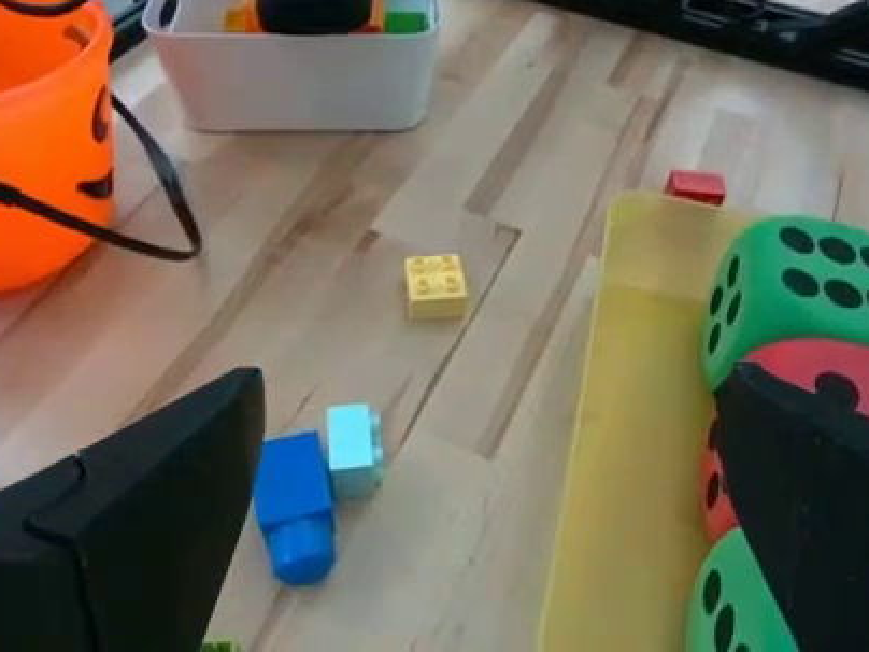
is the gripper right of the block at (295, 515)
Return a boolean. Answer: true
How far does the hand have to reach forward to get level with the six-dot green die at (816, 278)? Answer: 20.3 cm
How far are the gripper fingertips from the white bin at (257, 80)? Answer: 40.6 cm
Where does the six-dot green die at (816, 278) sit laterally compared with the fingertips? Answer: right 17.0 cm
What is the current distance between the fingertips and the yellow tray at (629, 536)? Answer: 24.9 cm
How far must you still advance to be level with the block at (295, 515)? Answer: 14.3 cm
